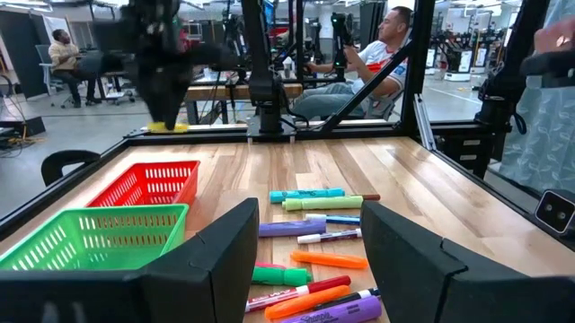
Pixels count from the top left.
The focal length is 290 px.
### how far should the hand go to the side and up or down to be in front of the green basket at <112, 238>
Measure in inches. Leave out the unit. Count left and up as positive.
[+9.0, -6.0]

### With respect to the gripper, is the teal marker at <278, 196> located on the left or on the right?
left

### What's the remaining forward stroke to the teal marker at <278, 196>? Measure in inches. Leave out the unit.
12.9

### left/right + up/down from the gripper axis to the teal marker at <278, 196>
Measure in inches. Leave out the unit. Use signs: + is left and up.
[+1.1, -6.0]

